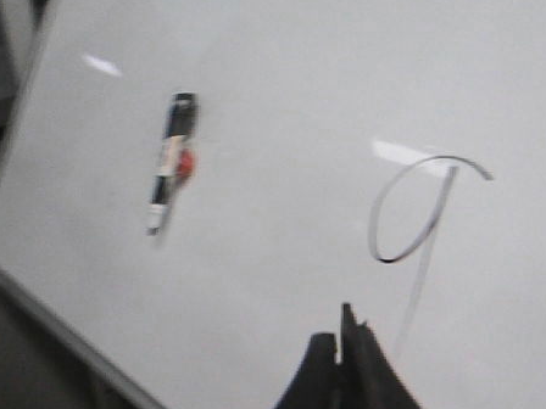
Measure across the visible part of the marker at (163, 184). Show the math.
Physical size ≈ 15.2 cm
Endpoints: (151, 234), (188, 93)
Size in pixels = √((188 - 151)² + (234 - 93)²) = 146 px
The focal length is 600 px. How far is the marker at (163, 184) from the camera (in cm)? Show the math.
Distance from the camera = focal length · physical size / size in pixels = 600 · 15.2 / 146 = 62.5 cm
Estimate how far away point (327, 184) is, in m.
0.49
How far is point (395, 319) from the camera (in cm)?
44.4
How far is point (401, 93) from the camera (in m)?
0.46
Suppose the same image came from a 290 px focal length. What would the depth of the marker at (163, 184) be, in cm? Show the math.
Distance from the camera = focal length · physical size / size in pixels = 290 · 15.2 / 146 = 30.2 cm
